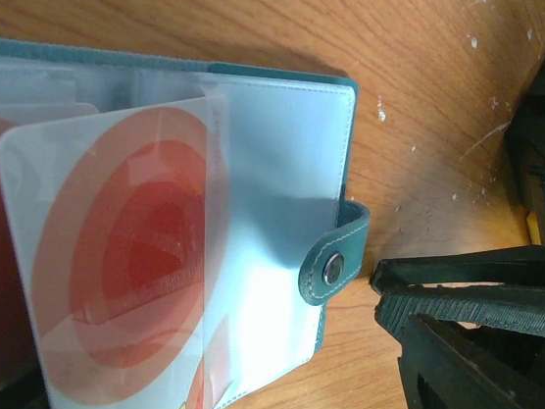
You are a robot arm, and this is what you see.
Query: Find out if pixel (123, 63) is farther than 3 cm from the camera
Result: Yes.
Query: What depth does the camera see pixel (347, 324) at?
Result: The depth is 17.7 cm.
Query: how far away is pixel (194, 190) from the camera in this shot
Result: Around 8.5 cm.
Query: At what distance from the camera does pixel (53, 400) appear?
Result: Approximately 6.2 cm.
